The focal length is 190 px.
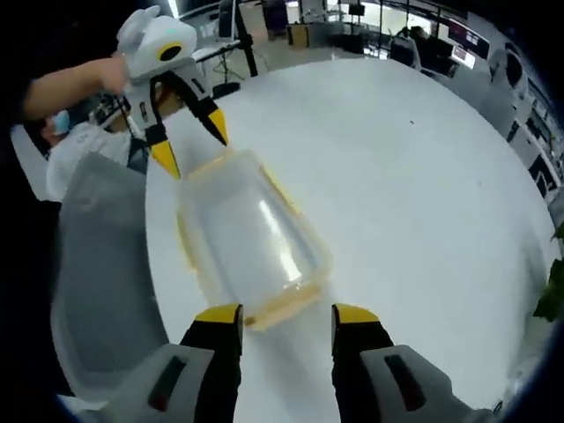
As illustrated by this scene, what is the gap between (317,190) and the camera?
25.8 cm

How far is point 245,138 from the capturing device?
13.15 inches

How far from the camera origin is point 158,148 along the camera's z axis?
16.0 centimetres

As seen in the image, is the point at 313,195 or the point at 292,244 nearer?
the point at 292,244

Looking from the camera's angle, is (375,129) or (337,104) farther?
(337,104)

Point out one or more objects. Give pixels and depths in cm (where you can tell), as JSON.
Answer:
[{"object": "white table", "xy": [414, 203], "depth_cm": 23.0}, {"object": "container", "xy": [247, 242], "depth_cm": 23.7}, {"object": "chair", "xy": [97, 273]}]

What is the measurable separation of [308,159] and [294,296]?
0.205 metres

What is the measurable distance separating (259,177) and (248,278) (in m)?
0.151

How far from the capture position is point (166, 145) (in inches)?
6.48

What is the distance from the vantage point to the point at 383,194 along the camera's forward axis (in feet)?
0.795

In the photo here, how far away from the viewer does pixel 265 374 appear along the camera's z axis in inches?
6.23

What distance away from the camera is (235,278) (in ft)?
0.709

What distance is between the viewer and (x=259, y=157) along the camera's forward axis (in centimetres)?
30.4

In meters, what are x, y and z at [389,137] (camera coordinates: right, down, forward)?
(0.201, -0.155, 0.297)

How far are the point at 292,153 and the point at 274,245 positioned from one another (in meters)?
0.157

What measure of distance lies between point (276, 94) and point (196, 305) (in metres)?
0.495

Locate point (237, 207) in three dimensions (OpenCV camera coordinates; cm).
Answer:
(-6.9, -1.4, 26.4)

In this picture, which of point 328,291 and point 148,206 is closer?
point 328,291
